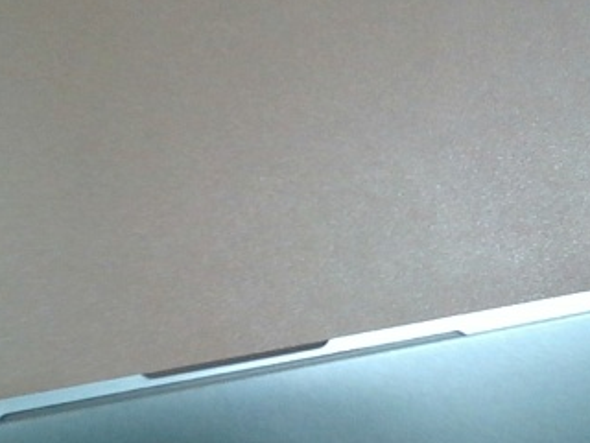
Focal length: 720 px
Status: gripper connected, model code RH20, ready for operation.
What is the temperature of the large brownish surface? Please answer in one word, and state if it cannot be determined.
Indeterminable
What's the depth to point x=325, y=344?
21.0 centimeters.
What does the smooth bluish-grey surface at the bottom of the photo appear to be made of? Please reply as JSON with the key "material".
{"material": "metal"}
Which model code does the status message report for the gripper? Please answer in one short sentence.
The reported model code is RH20.
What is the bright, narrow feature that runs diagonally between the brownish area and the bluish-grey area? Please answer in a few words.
A pale edge strip
